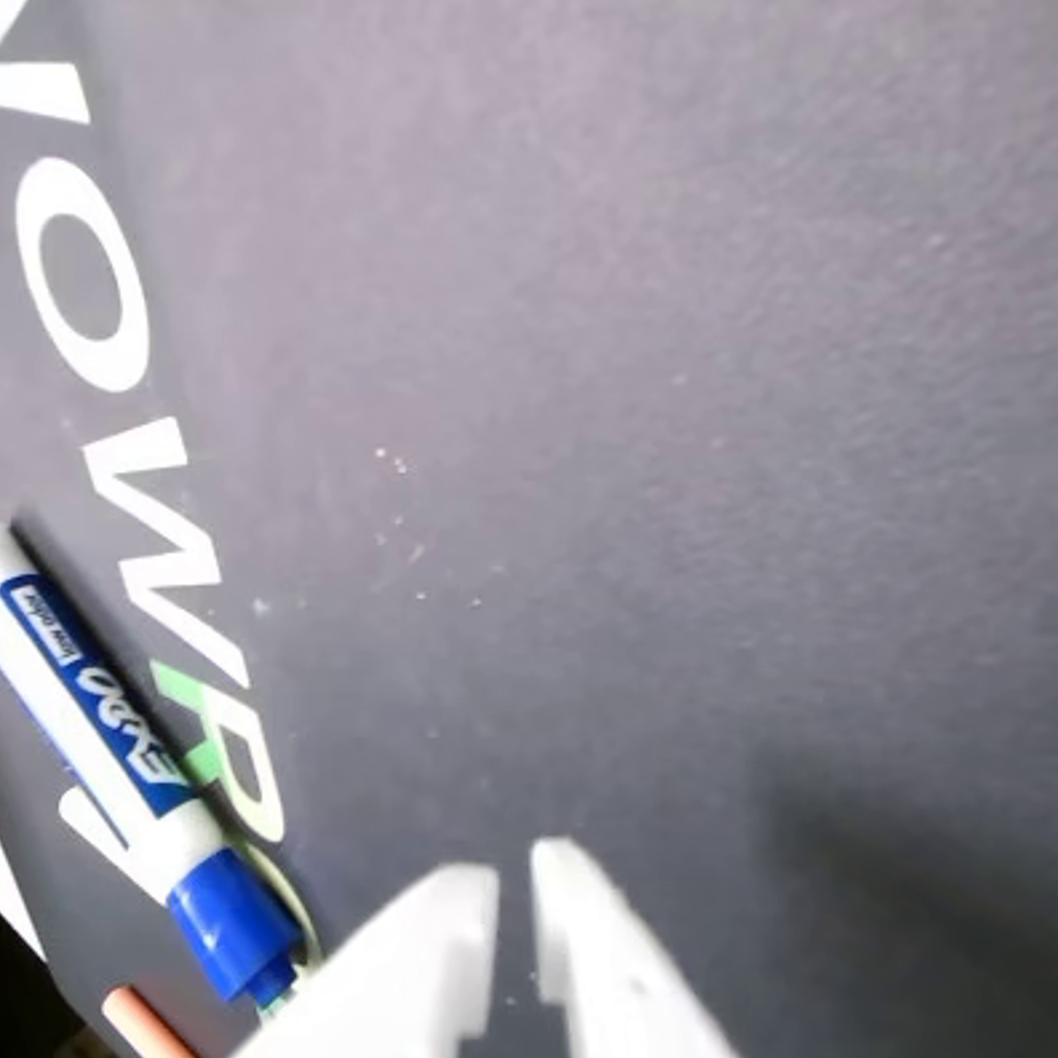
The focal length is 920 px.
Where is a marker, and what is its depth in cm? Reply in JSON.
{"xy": [241, 933], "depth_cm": 17.7}
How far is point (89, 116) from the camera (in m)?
0.135
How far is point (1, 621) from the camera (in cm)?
20.2
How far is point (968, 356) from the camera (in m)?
0.067
